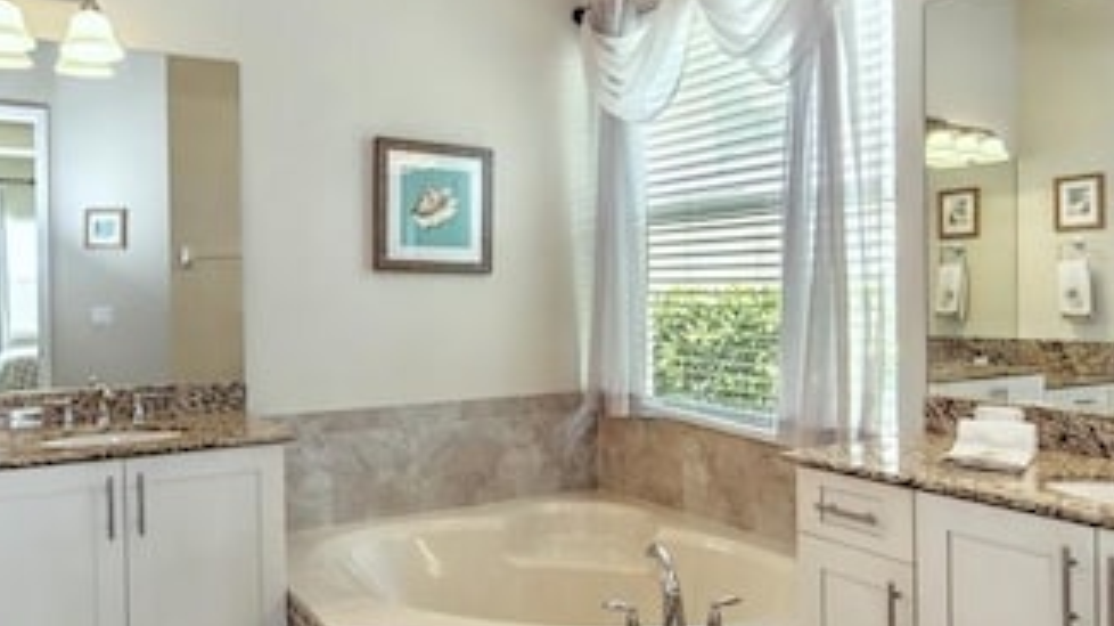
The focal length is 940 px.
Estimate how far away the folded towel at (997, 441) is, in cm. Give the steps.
Opposite edges: (953, 440), (1038, 448)
Real size ≈ 18.7 cm
Size in pixels = √((1038 − 953)² + (448 − 440)²) = 85 px
Depth = focal length × real size ÷ size in pixels = 940 × 18.7 ÷ 85 = 206.8 cm
